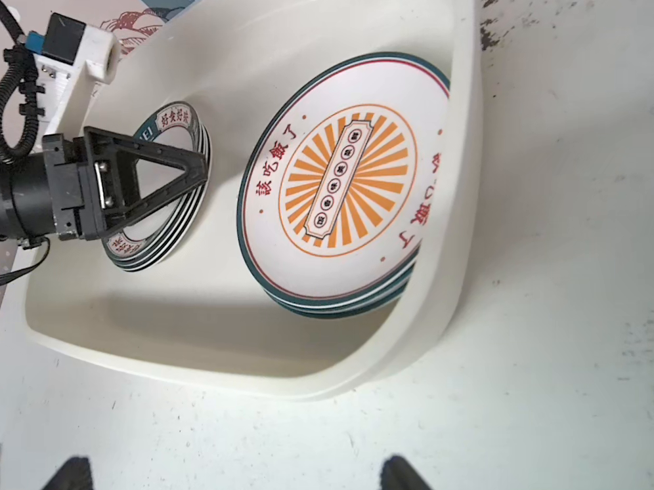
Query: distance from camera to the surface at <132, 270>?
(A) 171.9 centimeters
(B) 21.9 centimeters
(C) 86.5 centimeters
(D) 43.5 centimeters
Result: (D)
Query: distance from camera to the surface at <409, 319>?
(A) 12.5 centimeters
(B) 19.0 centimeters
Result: (B)
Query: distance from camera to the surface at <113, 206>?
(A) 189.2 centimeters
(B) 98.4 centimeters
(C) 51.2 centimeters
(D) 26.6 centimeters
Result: (D)
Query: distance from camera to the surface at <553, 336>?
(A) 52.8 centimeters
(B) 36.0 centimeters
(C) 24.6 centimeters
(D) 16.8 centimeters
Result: (C)
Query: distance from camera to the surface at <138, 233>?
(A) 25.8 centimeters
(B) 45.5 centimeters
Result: (B)
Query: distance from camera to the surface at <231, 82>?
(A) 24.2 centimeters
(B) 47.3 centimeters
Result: (B)
